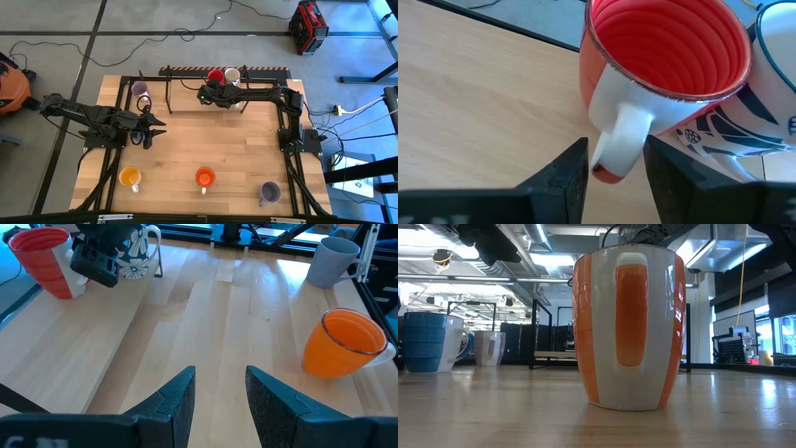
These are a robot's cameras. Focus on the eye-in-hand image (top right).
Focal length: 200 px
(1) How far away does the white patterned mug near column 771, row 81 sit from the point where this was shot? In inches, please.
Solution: Approximately 3.8 in.
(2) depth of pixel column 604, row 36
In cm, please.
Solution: The depth is 13.1 cm.
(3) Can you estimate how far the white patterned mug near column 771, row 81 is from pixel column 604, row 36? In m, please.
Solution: Somewhere around 0.093 m.
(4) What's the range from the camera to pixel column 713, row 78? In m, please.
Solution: Somewhere near 0.121 m.
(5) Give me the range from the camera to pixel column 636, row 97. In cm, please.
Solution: Its depth is about 8.8 cm.
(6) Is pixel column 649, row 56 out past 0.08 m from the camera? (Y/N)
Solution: Y
